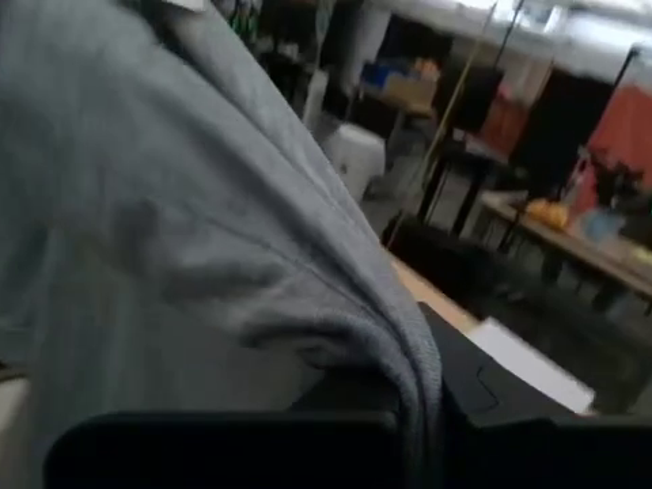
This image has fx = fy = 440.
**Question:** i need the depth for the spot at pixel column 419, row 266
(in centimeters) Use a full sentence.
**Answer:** The depth of the spot at pixel column 419, row 266 is 221.8 cm.

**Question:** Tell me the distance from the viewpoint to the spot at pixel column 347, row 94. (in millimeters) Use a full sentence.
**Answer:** The z-distance from the camera to the spot at pixel column 347, row 94 is 4047 mm.

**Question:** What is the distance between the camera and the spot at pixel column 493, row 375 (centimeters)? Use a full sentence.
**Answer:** Measured from the camera, the spot at pixel column 493, row 375 is 6.6 cm away.

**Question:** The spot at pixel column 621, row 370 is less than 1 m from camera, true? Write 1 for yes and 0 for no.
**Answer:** 0

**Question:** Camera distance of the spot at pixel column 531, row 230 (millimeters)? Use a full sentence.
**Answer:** The distance from the camera to the spot at pixel column 531, row 230 is 2286 mm.

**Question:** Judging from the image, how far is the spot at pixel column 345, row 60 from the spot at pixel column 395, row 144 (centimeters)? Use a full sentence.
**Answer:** The distance of the spot at pixel column 345, row 60 from the spot at pixel column 395, row 144 is about 115.2 cm.

